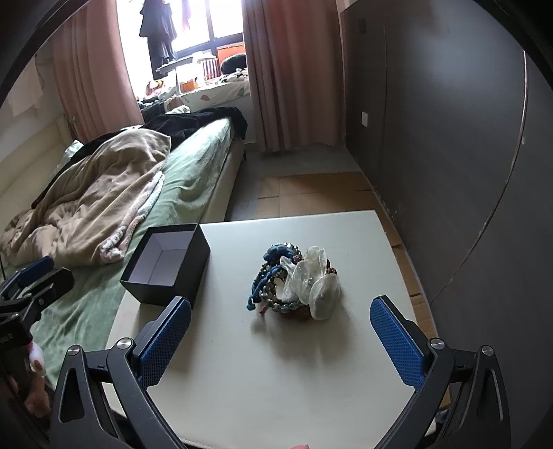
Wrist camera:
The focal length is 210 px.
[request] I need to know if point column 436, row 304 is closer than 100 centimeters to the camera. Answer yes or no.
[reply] Yes
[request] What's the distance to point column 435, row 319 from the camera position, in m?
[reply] 0.578 meters
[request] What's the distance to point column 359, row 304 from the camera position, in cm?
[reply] 24.6 centimeters
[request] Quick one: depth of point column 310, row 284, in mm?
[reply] 234 millimeters
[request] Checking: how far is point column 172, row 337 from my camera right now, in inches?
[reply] 3.2 inches
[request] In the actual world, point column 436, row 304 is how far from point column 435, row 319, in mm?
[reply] 59 millimeters
